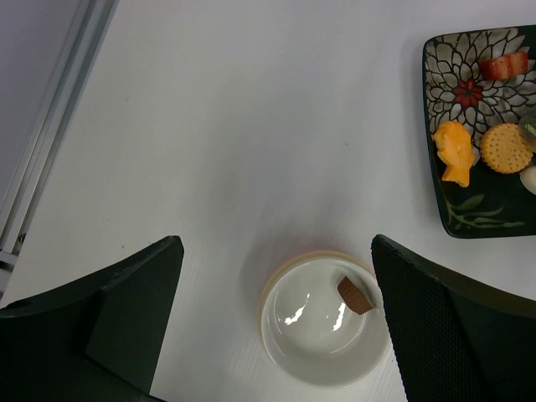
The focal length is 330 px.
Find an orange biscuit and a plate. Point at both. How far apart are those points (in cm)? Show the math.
Orange biscuit: at (505, 151), depth ≈ 30.7 cm
Plate: at (496, 207), depth ≈ 31.0 cm
Difference across the image ≈ 5.4 cm
Depth difference = 31.0 - 30.7 = 0.3 cm
Straight-line distance = √(difference across the image² + depth difference²) = √(5.4² + 0.3²) = 5.4 cm
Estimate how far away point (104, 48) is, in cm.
33.1
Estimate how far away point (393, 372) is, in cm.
31.7
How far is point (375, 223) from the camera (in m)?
0.323
